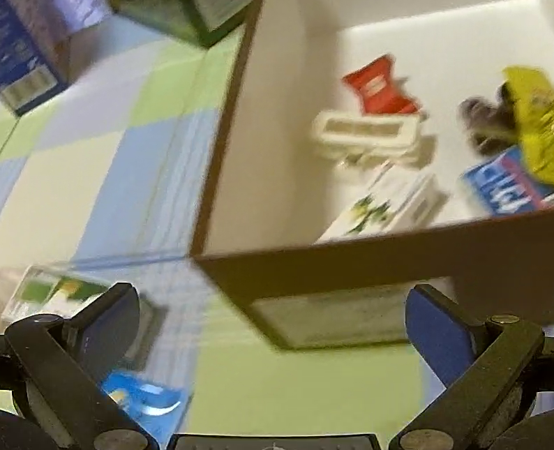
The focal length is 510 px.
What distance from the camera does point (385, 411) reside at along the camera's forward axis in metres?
0.28

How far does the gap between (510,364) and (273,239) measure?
10.45 inches

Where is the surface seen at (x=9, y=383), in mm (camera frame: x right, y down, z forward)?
(-48, 30, 84)

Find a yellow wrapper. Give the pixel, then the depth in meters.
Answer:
(550, 132), 0.304 meters

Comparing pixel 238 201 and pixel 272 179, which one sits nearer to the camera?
pixel 238 201

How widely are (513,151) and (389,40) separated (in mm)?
210

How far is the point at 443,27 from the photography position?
460mm

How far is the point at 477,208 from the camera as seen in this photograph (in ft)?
1.11

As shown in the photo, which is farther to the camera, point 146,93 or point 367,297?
point 146,93

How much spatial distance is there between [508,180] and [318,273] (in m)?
0.15

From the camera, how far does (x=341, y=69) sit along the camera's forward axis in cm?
47.3

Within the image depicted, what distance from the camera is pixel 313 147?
1.347 ft

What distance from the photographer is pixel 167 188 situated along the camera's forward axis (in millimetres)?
464

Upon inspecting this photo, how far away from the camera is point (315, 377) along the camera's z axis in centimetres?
31.4

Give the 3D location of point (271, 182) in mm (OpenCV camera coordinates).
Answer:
(-4, -29, 352)

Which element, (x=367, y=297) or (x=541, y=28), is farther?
(x=541, y=28)

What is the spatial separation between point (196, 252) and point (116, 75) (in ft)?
1.49

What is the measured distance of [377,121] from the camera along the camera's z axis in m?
0.38
